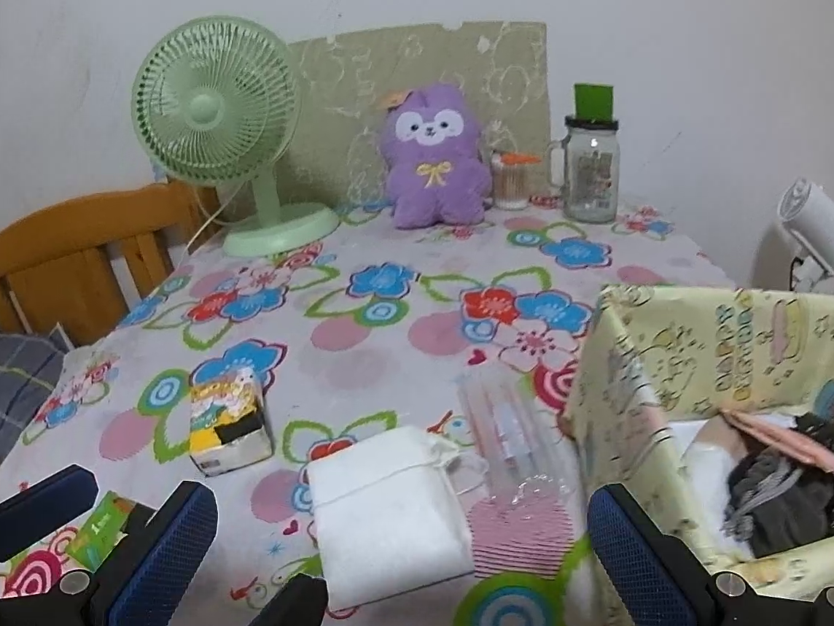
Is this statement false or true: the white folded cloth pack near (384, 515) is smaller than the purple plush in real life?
true
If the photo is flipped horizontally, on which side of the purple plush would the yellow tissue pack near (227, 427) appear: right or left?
right
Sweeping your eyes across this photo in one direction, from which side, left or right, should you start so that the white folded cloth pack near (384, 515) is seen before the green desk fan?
right
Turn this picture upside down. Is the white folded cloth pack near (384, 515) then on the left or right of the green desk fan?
left
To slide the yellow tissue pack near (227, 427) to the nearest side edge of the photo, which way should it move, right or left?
left
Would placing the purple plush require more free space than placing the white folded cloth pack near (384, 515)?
yes
